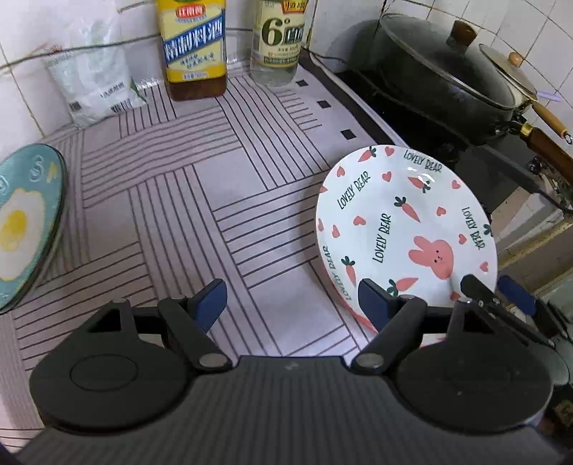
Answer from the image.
Looking from the camera, how much further away is the point at (231, 98) than the point at (156, 158), in m?
0.054
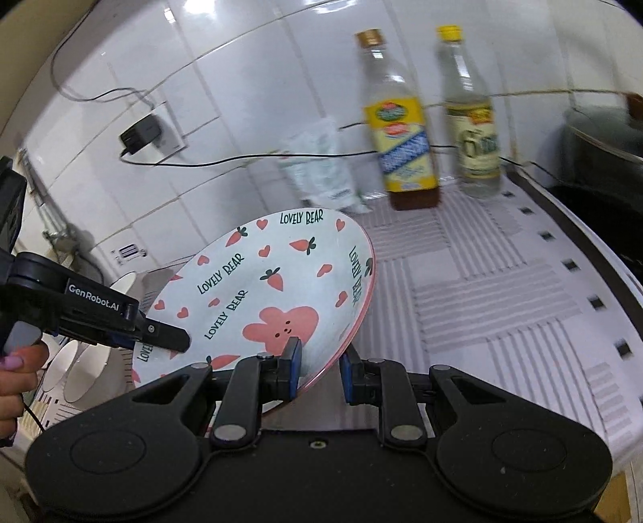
Looking from the camera, how much further away is the point at (524, 132) than the point at (529, 358), in m?
0.182
